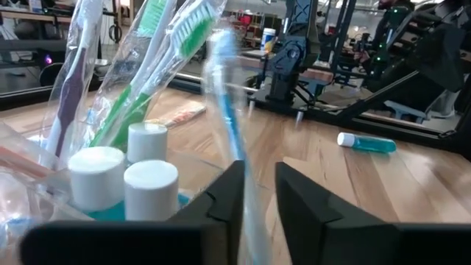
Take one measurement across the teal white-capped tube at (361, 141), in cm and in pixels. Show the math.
Real span ≈ 10.1 cm
Opposite edges: (337, 138), (396, 147)
Span in pixels = √((396 − 337)² + (147 − 138)²) = 60 px
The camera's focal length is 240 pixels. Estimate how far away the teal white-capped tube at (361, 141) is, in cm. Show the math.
Distance = focal length × real span / span in pixels = 240 × 10.1 / 60 = 40.4 cm
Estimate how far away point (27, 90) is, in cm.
39.3
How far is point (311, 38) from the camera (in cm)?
47.7
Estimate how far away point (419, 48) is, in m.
0.299
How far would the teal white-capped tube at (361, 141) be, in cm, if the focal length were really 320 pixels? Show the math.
Distance = focal length × real span / span in pixels = 320 × 10.1 / 60 = 53.9 cm
